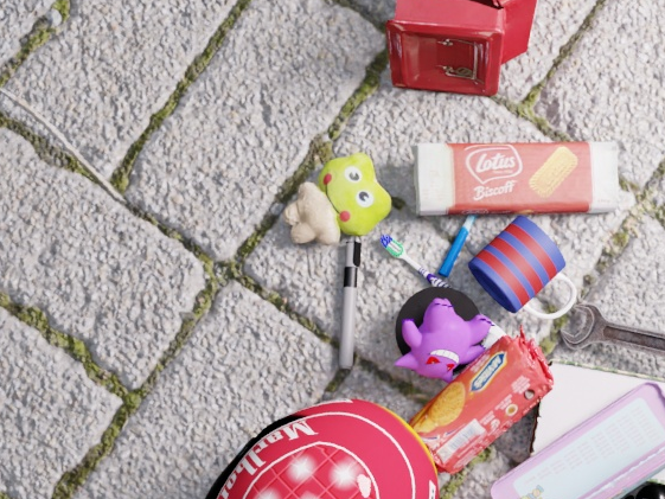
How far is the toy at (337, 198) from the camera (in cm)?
118.8
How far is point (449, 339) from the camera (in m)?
1.09
